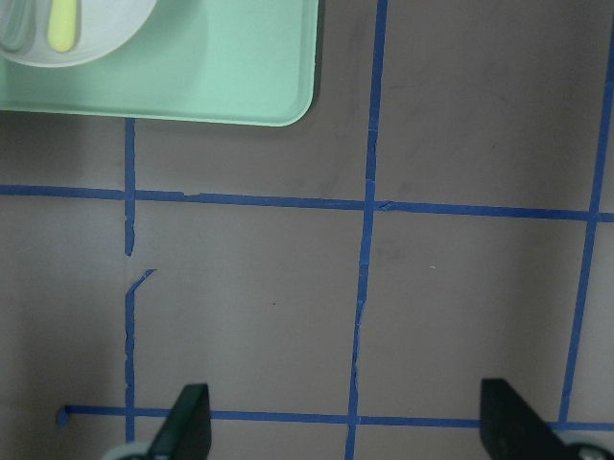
[request] At what distance from the camera does pixel (415,78) appear? [m]
[reply] The camera depth at pixel (415,78) is 0.440 metres.
[request] Camera distance of pixel (415,115)? [m]
[reply] The z-distance from the camera to pixel (415,115) is 0.445 metres.
[request] Is pixel (106,154) more than 0.6 metres from where the picture was taken? Write 1 for yes and 0 for no.
[reply] 0
[request] What depth would a depth sensor at the camera report for pixel (520,208)? [m]
[reply] In camera coordinates, pixel (520,208) has a depth of 0.459 metres.
[request] Find out if pixel (42,163) is farther than 0.6 metres from the camera
Write 1 for yes and 0 for no.
[reply] 0
[request] depth of pixel (164,146)
[m]
[reply] The camera is separated from pixel (164,146) by 0.444 metres.
